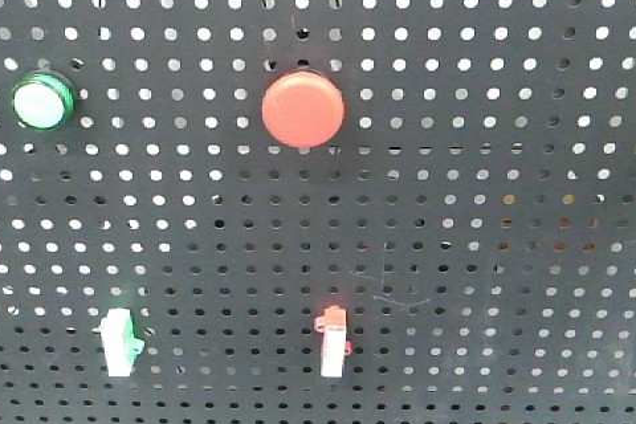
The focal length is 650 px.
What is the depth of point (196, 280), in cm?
37.8
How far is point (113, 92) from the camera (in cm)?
32.4
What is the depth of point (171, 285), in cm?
37.9
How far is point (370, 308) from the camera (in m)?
0.388
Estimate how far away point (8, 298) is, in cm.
38.9
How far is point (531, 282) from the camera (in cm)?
38.1
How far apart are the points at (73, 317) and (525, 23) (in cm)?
30.8
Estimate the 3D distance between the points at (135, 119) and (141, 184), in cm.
3.8
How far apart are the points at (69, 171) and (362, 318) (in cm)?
18.8
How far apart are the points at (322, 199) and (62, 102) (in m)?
0.141
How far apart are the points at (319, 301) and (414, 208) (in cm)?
8.4
